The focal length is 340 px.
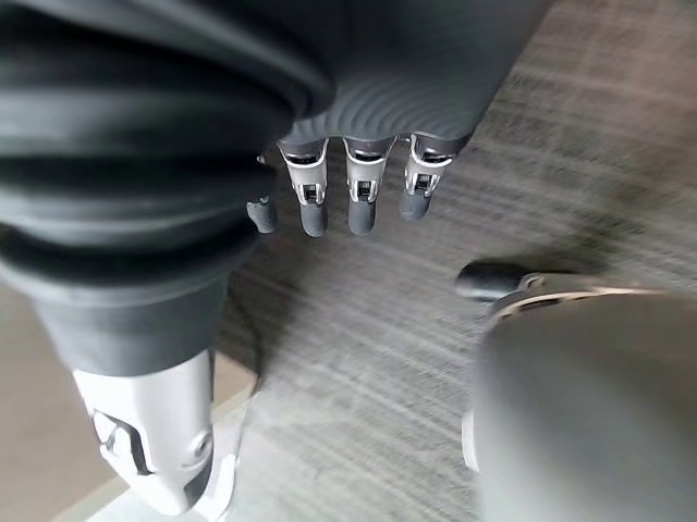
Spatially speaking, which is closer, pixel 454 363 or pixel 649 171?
pixel 649 171

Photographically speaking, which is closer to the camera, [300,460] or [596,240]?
[596,240]

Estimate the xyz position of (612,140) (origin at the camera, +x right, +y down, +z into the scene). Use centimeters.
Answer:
(40.1, -19.7, 48.9)

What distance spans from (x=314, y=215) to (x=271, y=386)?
742 mm

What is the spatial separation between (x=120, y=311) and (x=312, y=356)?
0.742 metres

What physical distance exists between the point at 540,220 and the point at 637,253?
5.46 inches

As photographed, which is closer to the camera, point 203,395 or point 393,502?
point 203,395

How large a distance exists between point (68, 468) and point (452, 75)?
0.654 meters

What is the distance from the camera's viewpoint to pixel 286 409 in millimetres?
858

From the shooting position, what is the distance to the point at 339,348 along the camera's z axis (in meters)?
0.749

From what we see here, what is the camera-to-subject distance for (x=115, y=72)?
0.042 m

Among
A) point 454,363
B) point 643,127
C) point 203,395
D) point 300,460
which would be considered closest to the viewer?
point 203,395

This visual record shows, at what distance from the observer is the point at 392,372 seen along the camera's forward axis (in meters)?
0.709

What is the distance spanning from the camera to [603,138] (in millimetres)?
492

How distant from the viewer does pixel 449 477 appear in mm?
712

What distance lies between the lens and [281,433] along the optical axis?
34.98 inches

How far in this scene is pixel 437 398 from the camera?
0.686 metres

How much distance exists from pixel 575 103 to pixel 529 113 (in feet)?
0.191

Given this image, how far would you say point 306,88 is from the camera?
0.063 meters

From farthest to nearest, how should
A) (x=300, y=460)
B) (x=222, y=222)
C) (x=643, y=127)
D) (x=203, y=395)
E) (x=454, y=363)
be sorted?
(x=300, y=460)
(x=454, y=363)
(x=643, y=127)
(x=203, y=395)
(x=222, y=222)

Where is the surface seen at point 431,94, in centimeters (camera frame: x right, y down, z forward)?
(2.5, -4.6, 8.5)

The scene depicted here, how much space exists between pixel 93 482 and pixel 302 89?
635 mm

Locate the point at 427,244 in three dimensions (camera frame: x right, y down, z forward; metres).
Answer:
(0.176, -0.063, 0.631)
